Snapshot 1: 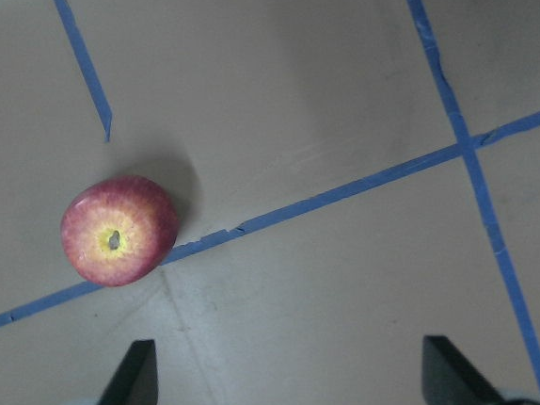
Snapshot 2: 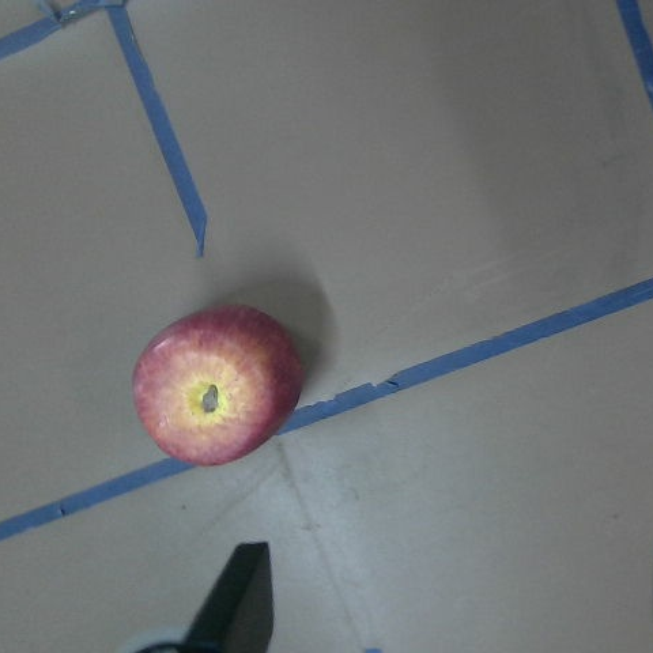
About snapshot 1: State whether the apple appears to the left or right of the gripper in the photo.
Left.

